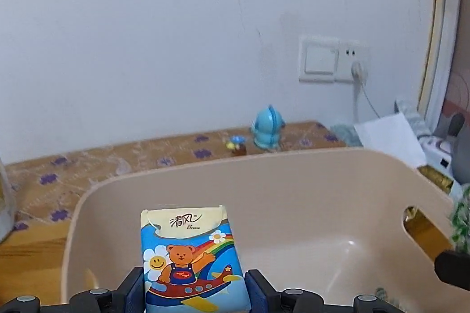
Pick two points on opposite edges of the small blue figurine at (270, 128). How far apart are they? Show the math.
Physical size: about 4.9 cm
Endpoints: (252, 124), (281, 131)
Apparent size = sqrt((281 - 252)^2 + (131 - 124)^2) = 30 px
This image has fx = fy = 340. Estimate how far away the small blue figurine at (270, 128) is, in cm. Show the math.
Depth = focal length * physical size / apparent size = 340 * 4.9 / 30 = 55.5 cm
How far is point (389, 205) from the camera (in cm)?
30.0
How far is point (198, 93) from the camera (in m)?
0.564
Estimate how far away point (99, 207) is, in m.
0.256
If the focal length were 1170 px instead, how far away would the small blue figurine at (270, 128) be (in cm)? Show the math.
Depth = focal length * physical size / apparent size = 1170 * 4.9 / 30 = 191.1 cm
